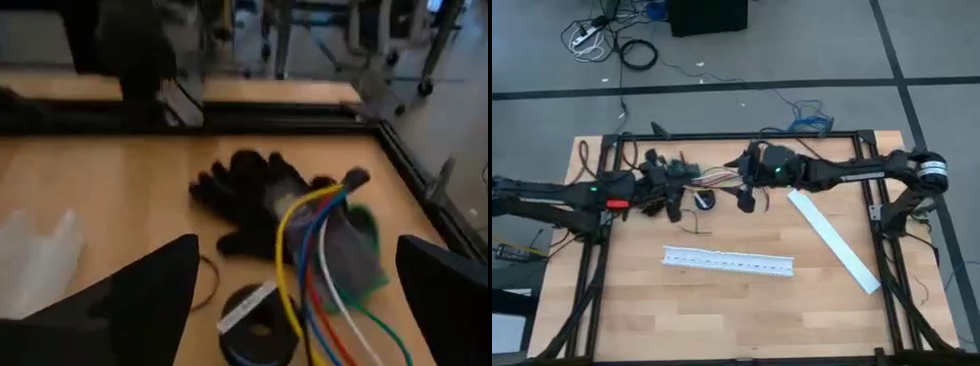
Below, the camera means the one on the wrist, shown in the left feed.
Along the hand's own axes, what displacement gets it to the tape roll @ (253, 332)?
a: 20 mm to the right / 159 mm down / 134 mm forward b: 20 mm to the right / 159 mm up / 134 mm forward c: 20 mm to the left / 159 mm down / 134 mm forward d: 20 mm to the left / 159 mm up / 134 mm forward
c
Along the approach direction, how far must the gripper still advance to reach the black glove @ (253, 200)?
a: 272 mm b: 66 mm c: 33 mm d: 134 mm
a
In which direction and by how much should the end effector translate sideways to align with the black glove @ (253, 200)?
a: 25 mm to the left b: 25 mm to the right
a
